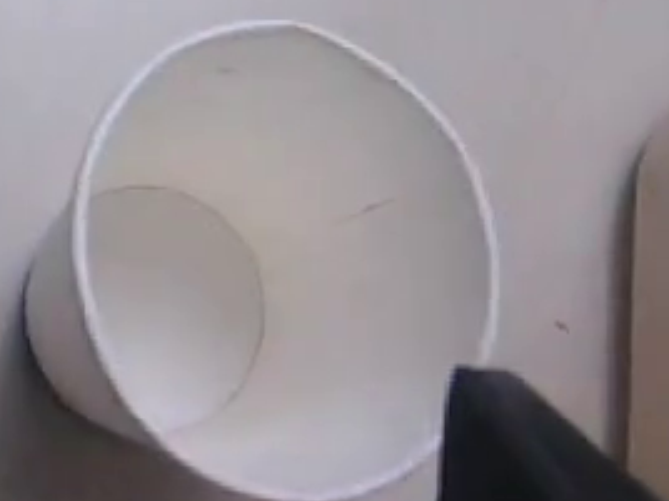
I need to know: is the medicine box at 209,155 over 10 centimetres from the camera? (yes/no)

No medicine box in view.

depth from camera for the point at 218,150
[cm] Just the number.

25

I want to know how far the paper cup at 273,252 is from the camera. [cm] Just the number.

27

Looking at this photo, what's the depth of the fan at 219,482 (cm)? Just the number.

Not in this picture.

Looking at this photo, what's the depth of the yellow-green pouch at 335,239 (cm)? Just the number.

Not in this picture.

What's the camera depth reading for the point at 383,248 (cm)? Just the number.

23

